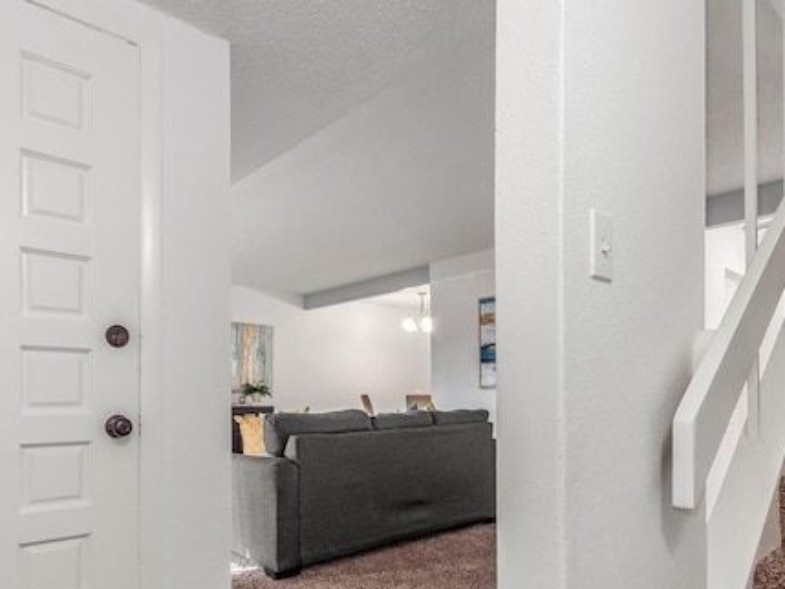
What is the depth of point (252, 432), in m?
4.002
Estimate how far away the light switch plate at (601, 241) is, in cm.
93.2
